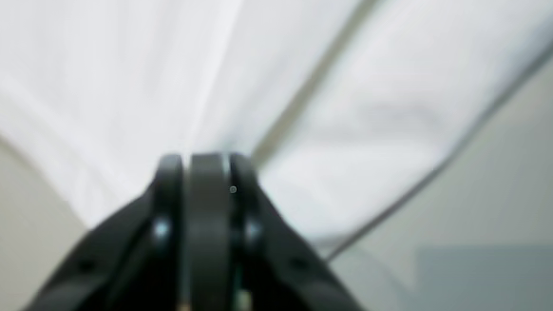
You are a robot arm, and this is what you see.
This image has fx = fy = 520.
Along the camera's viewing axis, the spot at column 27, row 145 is 186 mm out.
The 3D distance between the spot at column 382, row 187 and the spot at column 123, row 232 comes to 76 mm.
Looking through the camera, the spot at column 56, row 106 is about 178 mm away.
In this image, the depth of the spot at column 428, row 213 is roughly 141 mm.
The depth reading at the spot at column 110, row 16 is 162 mm.
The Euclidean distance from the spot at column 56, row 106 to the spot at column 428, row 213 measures 127 mm.
